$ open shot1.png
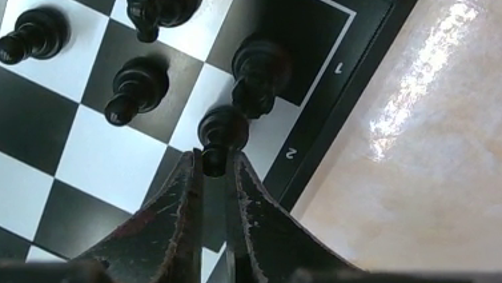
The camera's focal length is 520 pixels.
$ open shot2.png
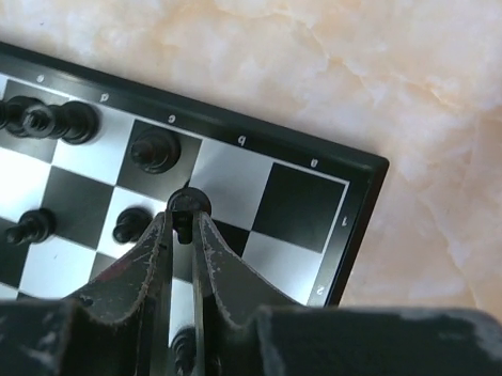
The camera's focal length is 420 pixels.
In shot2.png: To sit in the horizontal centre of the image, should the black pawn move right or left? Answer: Right.
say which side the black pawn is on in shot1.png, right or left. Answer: Left.
